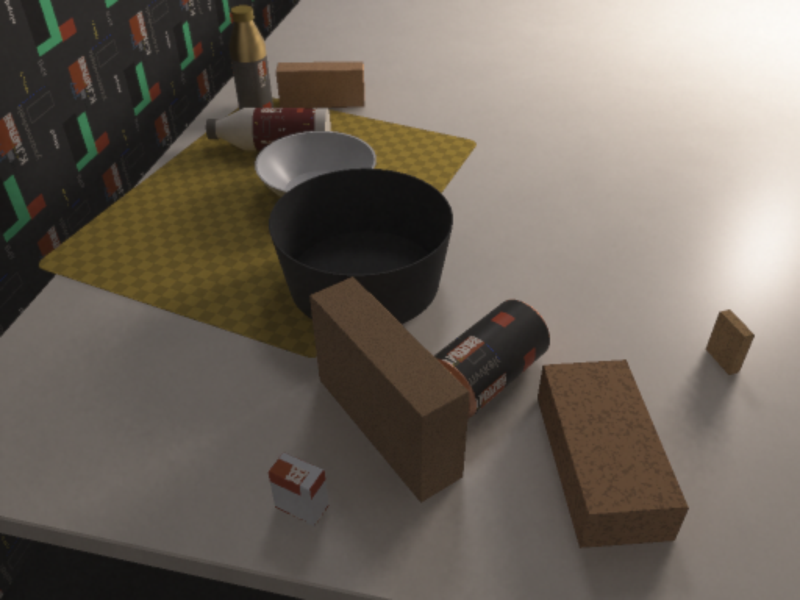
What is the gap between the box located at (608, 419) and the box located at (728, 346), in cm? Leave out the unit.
11.8

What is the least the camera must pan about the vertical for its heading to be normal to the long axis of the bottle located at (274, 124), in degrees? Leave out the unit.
2

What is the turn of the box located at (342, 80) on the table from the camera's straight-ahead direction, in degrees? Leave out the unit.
90

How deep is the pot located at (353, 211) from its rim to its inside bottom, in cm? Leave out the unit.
8.1

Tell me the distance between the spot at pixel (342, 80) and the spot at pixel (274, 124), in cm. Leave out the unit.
17.0

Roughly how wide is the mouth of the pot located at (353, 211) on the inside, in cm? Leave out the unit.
19.4

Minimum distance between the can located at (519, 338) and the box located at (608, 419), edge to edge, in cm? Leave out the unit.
1.9

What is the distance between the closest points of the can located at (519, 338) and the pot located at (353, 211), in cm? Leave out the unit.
7.4

